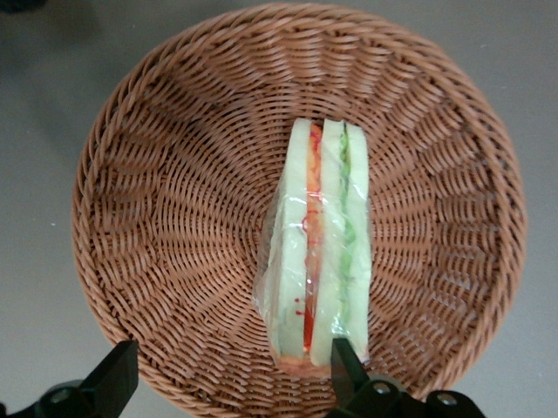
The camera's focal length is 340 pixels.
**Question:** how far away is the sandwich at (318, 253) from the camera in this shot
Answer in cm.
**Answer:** 17.7

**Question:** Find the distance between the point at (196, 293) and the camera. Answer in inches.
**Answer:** 10.8

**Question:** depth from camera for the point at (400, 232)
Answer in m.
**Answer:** 0.253

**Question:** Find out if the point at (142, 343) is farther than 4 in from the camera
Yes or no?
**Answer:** yes

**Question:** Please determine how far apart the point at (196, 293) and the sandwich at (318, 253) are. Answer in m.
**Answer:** 0.138

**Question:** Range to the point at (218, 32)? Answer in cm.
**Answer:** 19.8

